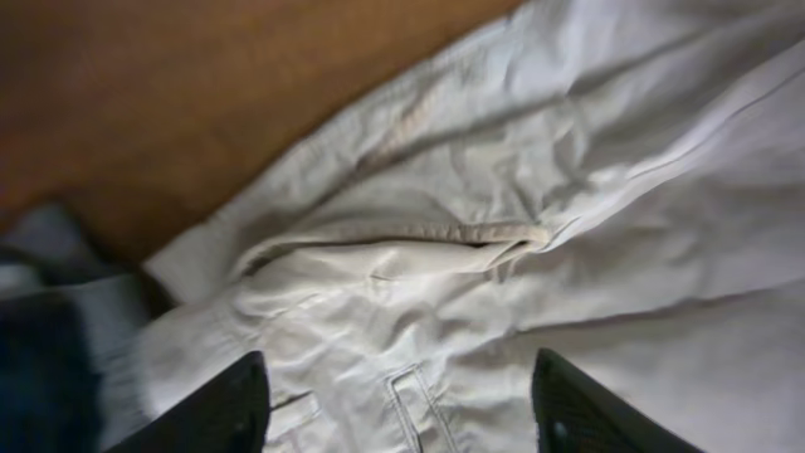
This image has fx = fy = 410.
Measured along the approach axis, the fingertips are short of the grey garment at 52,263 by 13.4 centimetres.
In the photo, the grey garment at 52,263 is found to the left of the gripper.
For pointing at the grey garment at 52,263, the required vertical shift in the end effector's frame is down.
